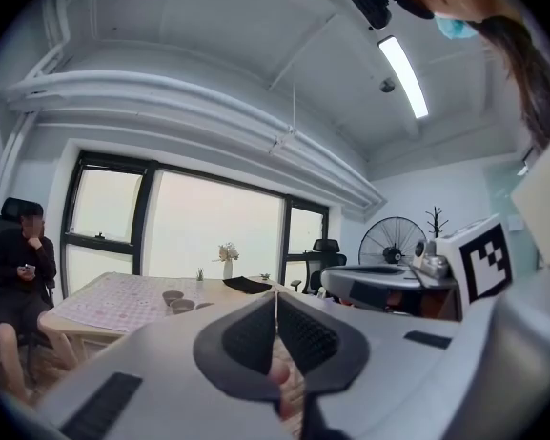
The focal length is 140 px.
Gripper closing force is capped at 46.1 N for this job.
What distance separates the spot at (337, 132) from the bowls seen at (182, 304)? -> 325 cm
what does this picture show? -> A fisheye view past a dark gripper into a white room with a cloth-covered table, wide windows, overhead pipes, a large fan and a person sitting at the left.
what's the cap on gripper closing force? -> The closing force is capped at 46.1 N.
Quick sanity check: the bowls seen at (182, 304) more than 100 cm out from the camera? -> no
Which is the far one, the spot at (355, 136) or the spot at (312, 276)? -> the spot at (355, 136)
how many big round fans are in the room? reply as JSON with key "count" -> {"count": 1}
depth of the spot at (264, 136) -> 121 cm
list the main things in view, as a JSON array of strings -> ["gripper jaws", "table", "patterned tablecloth", "bowls", "vase with flowers", "windows", "ceiling pipes", "ceiling light", "large fan", "office chair", "seated person", "black and white marker"]
